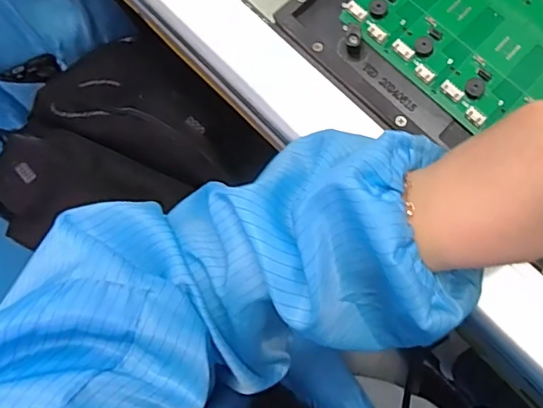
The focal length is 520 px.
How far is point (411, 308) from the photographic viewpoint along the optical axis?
21.7 cm

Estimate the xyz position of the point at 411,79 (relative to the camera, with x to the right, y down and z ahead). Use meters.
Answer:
(0.097, -0.086, 0.339)

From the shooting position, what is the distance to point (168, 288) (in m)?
0.285

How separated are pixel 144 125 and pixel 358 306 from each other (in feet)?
1.208

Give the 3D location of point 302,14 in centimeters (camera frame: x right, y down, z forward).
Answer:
(2.3, -13.8, 36.2)

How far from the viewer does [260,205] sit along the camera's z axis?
26.4cm

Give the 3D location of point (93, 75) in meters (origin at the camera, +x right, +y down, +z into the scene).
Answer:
(-0.203, -0.158, 0.657)

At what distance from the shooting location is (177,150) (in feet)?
1.805

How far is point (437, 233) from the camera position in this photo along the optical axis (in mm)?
221

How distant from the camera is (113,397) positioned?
26.5 cm

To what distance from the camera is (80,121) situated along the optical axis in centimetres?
59.8

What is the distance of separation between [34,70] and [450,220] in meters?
0.618

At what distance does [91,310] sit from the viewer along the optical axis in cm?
27.1

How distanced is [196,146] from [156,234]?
10.27 inches

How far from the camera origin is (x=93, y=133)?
0.581 m
